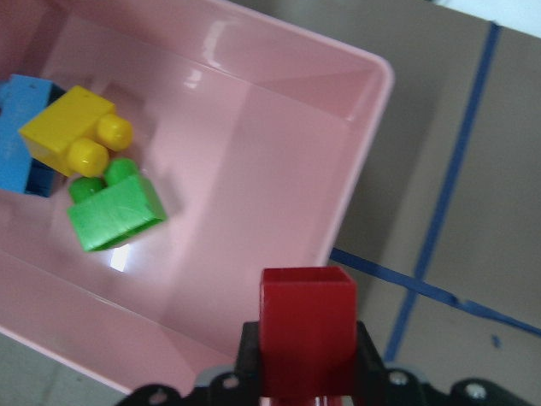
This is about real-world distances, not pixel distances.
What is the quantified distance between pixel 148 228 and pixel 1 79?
18.2 cm

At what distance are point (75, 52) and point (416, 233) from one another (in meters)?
0.341

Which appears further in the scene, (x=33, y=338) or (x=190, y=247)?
(x=190, y=247)

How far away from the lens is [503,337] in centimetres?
30.8

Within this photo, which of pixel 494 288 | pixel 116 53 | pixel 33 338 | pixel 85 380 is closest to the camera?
pixel 33 338

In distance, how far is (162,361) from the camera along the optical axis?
27.7 centimetres

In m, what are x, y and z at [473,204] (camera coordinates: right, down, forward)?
(0.165, 0.001, 0.320)

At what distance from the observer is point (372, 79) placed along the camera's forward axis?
0.261 m

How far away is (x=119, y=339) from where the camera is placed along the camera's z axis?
0.930ft

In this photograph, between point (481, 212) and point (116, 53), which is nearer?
point (481, 212)

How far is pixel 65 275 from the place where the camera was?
1.144 ft

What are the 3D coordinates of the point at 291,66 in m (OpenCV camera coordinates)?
(0.016, -0.100, 0.291)

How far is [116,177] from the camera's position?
334 mm

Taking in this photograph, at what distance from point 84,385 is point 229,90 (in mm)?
282

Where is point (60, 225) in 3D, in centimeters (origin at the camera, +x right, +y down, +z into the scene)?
(-18.6, 2.0, 35.3)

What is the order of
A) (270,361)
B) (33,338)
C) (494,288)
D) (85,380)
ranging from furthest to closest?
(85,380) > (494,288) > (33,338) > (270,361)

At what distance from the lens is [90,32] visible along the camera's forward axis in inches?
14.35

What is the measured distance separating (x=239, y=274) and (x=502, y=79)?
0.896 ft

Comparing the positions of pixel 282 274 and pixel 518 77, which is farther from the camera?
pixel 518 77

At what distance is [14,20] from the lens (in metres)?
0.321

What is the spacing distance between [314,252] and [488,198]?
0.148 metres

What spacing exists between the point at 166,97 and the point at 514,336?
0.348 metres

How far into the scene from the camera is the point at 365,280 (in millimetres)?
322
